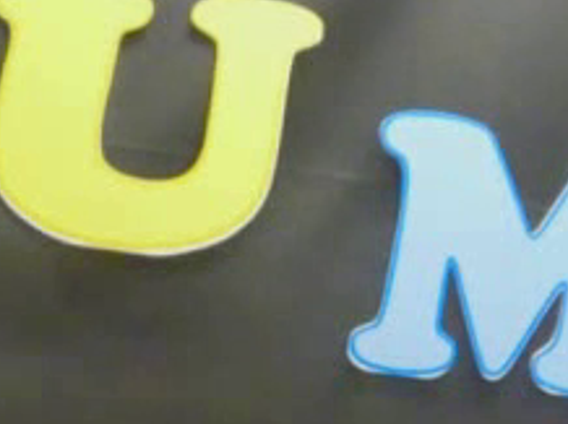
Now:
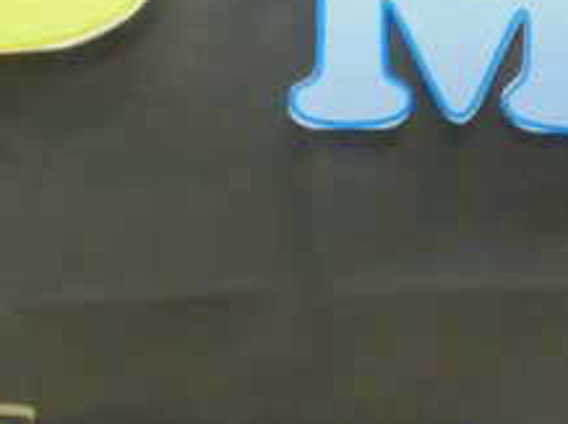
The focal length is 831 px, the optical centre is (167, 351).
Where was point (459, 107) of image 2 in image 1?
[494, 366]
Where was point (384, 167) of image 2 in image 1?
[419, 411]
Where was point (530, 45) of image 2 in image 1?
[564, 315]
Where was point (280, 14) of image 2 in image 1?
[356, 256]
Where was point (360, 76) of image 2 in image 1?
[415, 328]
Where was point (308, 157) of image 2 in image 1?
[354, 394]
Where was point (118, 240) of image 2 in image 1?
out of view
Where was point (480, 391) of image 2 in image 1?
out of view
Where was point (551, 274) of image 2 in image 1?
out of view
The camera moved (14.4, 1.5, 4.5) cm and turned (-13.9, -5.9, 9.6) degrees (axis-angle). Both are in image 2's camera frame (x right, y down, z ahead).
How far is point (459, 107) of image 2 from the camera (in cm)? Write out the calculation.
Match in image 1: (494, 366)
Lens distortion: too large to triangulate
Depth ≈ 78.8 cm
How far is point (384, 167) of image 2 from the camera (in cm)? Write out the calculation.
Match in image 1: (419, 411)
Lens distortion: too large to triangulate
Depth ≈ 82.1 cm
